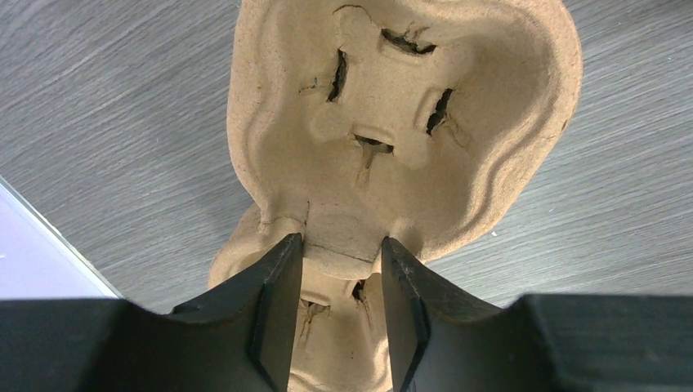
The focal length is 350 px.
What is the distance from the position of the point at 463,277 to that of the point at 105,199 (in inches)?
10.11

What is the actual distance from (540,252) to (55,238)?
0.36 metres

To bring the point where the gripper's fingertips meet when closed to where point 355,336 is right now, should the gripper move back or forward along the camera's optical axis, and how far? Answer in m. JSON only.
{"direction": "forward", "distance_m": 0.058}

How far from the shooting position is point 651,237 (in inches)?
8.67

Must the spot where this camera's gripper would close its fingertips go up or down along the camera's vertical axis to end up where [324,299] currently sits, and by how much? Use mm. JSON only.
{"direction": "down", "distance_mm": 43}

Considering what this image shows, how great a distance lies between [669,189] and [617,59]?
0.295 feet

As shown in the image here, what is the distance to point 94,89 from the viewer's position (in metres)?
0.20

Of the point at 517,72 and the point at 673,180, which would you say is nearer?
the point at 517,72

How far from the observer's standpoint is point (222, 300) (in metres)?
0.08

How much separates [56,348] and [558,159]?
0.744 ft

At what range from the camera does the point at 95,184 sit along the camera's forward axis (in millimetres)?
238

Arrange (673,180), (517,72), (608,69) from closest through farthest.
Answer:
(517,72), (608,69), (673,180)

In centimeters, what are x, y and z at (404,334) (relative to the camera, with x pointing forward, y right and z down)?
(8.6, 1.4, 3.3)

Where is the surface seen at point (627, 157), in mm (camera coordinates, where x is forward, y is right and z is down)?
(196, 157, -23)

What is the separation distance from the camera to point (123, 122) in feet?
0.70

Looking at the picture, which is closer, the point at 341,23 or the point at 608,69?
the point at 341,23

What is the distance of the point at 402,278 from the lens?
9.4 cm

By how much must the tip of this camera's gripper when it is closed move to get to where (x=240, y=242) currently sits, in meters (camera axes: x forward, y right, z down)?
(0.002, -0.043, 0.001)

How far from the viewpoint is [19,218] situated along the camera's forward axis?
0.26 meters

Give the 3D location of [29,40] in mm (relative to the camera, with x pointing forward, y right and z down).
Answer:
(192, -174, -87)

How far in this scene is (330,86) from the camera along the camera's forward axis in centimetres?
14.8

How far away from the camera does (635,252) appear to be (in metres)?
0.23

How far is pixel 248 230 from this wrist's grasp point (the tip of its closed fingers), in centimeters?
4.2

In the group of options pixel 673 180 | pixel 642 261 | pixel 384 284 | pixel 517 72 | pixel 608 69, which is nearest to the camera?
pixel 517 72

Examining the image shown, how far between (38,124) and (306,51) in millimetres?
201

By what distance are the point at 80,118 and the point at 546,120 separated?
24.8 cm
